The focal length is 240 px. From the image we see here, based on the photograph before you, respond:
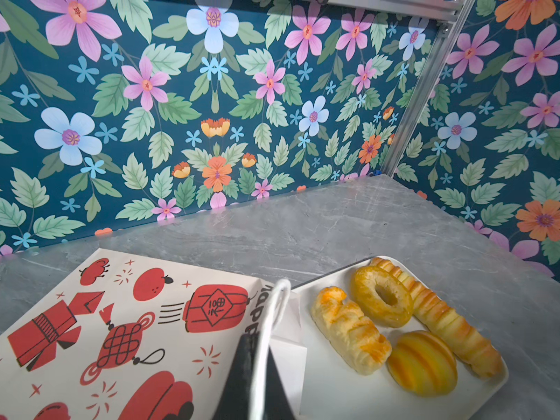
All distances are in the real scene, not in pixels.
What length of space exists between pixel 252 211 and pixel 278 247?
121 mm

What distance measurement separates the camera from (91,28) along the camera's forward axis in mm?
306

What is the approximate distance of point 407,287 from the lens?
1.357ft

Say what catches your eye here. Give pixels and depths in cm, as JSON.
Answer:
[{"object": "white tray", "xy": [351, 396], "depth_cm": 30.1}, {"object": "twisted roll", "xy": [351, 331], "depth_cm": 32.2}]

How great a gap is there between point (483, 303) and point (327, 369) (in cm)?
33.1

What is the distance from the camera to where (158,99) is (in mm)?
394

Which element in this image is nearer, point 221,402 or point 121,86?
point 221,402

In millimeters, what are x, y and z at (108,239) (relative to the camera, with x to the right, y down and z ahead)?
(-338, 55, 424)

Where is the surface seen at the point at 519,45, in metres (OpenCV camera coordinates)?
(0.498, -0.322, 0.558)

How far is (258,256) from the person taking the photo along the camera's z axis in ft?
1.49

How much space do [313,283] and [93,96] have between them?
1.517 feet

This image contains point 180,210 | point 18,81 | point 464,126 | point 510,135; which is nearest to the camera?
point 18,81

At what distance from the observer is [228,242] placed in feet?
1.54

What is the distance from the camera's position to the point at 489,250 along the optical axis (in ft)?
1.90

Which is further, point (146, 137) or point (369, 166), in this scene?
point (369, 166)

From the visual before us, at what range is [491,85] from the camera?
1.984 feet

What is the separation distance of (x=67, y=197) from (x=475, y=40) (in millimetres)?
945

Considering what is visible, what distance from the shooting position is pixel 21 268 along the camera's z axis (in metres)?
0.35
